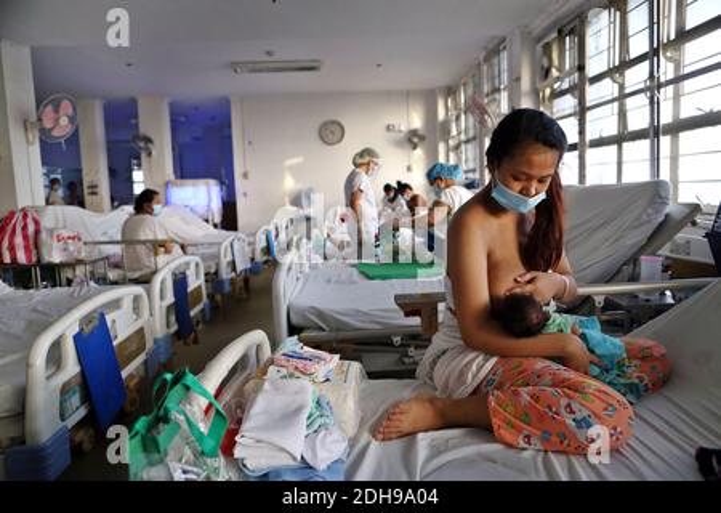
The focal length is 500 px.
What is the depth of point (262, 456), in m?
0.987
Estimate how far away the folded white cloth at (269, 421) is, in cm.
104.1
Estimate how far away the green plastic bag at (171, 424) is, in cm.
83.1
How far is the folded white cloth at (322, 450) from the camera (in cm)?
103.3
